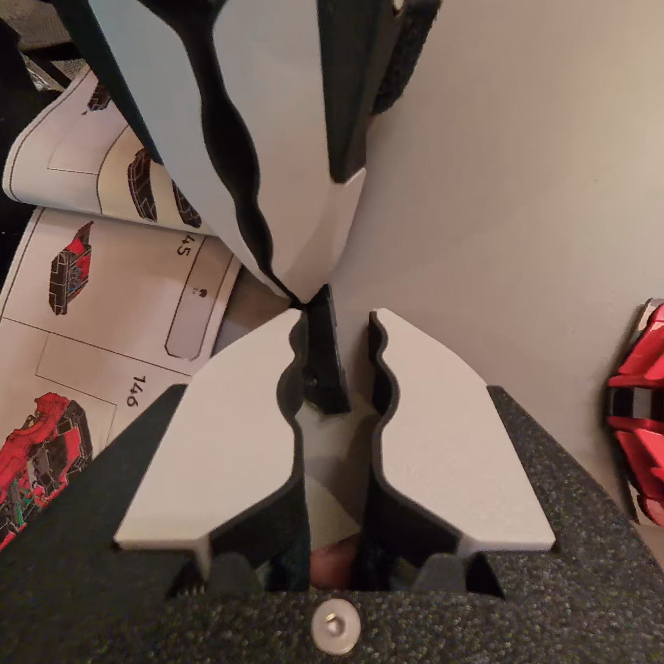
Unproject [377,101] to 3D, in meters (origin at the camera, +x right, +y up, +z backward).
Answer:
(0.013, 0.066, -0.121)

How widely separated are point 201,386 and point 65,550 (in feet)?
0.128

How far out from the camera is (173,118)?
0.362 ft

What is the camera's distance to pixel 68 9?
0.105 metres

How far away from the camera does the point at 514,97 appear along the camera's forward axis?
0.150 m

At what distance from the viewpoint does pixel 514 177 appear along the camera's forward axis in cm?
14.4

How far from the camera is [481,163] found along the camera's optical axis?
0.488 ft

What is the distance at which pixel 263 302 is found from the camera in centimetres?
16.4

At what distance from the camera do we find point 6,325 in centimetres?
20.2

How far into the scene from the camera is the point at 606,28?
145mm

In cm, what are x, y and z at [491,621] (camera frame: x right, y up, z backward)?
(2.0, -3.6, -4.9)

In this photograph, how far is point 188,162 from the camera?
0.118 metres

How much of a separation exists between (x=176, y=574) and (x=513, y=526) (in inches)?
2.02

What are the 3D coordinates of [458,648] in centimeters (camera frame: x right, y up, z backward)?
(1.5, -3.7, -4.7)
